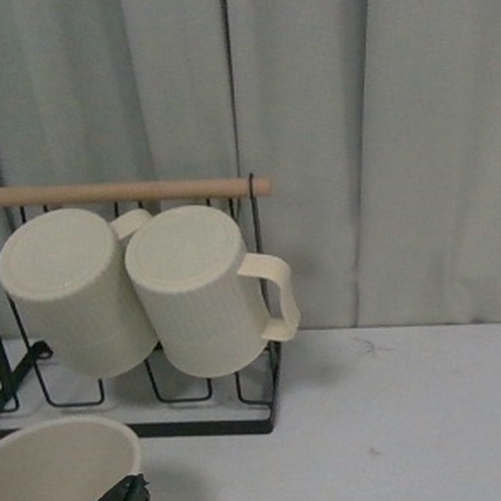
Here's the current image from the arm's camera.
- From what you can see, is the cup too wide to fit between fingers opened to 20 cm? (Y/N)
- N
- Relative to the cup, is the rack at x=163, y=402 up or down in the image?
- Down
